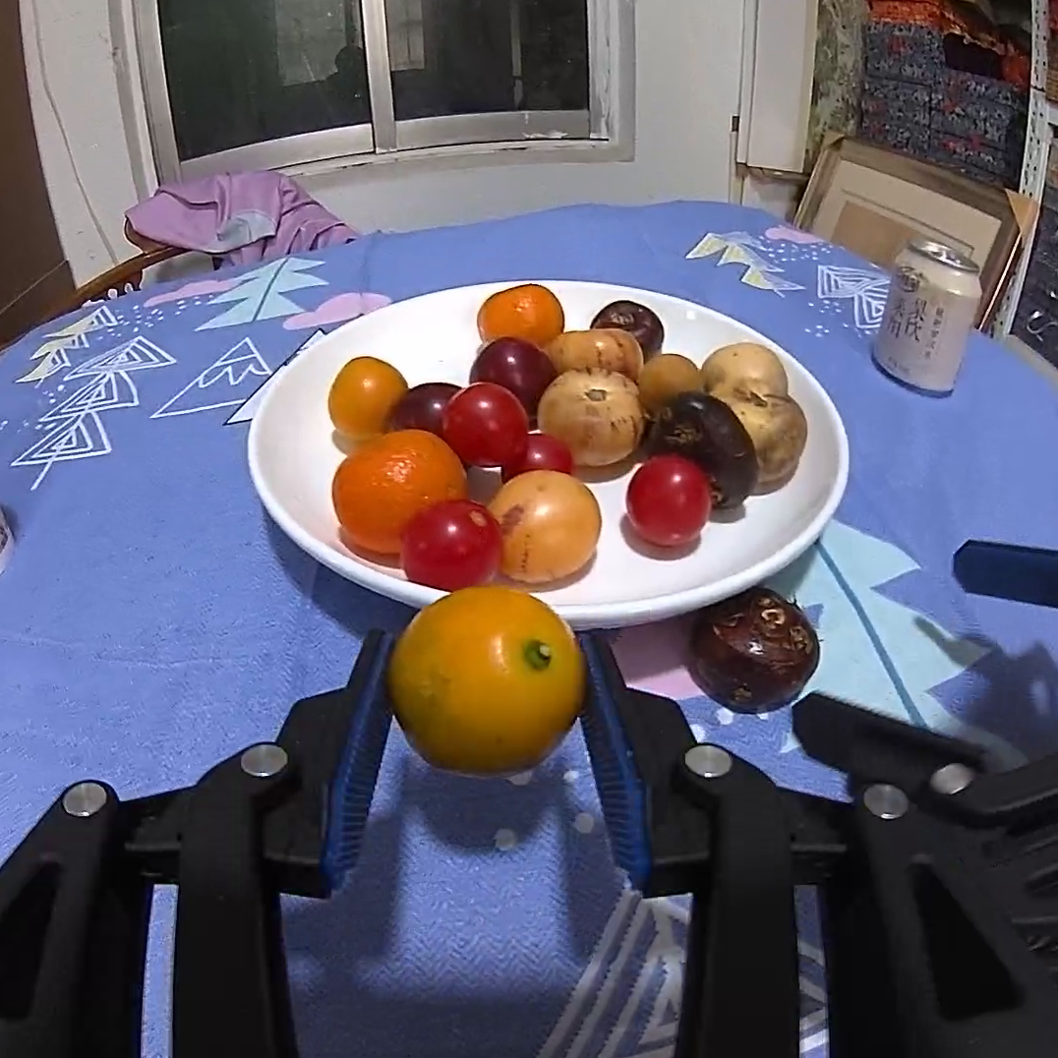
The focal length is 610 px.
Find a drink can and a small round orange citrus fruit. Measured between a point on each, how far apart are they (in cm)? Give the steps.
Drink can: pixel (932, 305), depth: about 28.0 cm
Small round orange citrus fruit: pixel (484, 669), depth: about 9.8 cm
Gap across the image: about 30.9 cm
Depth gap = 28.0 - 9.8 = 18.2 cm
Total distance = sqrt(gap across the image^2 + depth gap^2) = sqrt(30.9^2 + 18.2^2) = 35.9 cm
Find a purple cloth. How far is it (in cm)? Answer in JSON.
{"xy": [249, 216], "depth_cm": 92.9}
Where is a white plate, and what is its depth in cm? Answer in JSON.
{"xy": [430, 340], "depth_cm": 33.5}
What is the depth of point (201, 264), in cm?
110.3
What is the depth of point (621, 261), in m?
0.477
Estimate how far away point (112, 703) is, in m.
0.177
